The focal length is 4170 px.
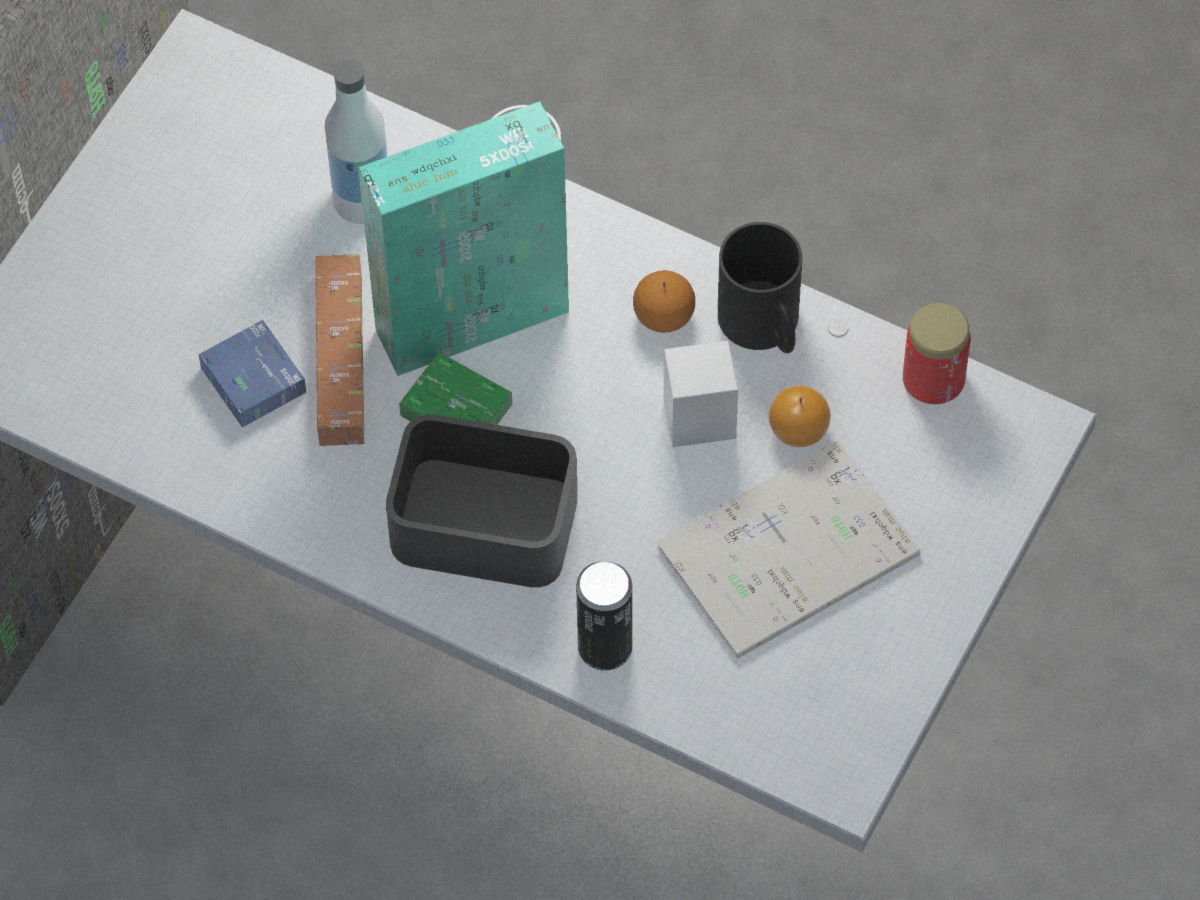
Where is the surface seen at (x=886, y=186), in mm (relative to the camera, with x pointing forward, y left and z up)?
(5137, -353, 325)

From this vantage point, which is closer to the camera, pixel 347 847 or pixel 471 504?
pixel 471 504

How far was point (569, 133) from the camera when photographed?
203.92 inches

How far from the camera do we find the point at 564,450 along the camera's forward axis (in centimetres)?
405.6

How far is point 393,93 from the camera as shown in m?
5.211

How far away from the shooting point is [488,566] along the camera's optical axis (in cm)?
404.4

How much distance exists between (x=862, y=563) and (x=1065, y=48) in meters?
1.366

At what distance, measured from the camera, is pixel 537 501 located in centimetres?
410.8

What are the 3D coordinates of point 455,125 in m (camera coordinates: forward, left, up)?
(5.187, 0.180, 0.404)

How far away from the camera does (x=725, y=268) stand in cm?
417.2

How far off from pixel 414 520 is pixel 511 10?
1.332m

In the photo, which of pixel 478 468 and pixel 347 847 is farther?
pixel 347 847

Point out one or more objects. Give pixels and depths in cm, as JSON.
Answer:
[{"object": "can", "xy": [604, 615], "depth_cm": 391.4}]

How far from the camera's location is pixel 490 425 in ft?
13.319

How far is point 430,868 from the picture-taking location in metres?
4.692

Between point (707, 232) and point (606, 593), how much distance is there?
4.162ft

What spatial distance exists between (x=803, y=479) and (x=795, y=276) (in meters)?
0.200

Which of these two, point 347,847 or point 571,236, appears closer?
point 571,236
